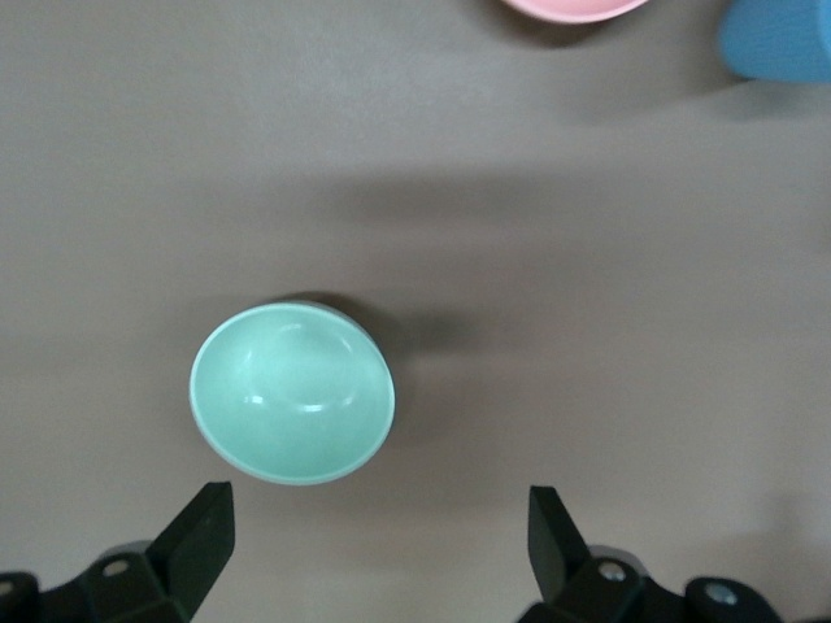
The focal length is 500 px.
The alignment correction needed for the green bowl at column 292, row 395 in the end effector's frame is 84 mm to the left and 28 mm down.
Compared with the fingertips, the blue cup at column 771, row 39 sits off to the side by 195 mm to the right.
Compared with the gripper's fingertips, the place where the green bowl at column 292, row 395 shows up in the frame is higher.
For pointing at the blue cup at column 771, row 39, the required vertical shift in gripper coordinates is up.
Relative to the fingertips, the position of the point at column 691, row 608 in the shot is lower.
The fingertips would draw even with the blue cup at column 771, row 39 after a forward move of 115 mm.
